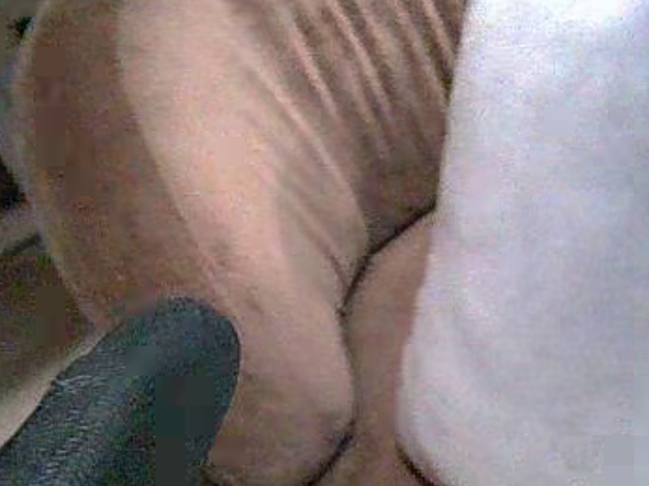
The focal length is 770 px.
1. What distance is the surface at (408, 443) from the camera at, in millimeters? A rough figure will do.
529
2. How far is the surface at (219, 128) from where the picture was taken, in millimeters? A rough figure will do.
601
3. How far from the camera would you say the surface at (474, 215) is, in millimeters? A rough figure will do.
482
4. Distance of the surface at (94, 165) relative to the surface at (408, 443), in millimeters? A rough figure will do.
286
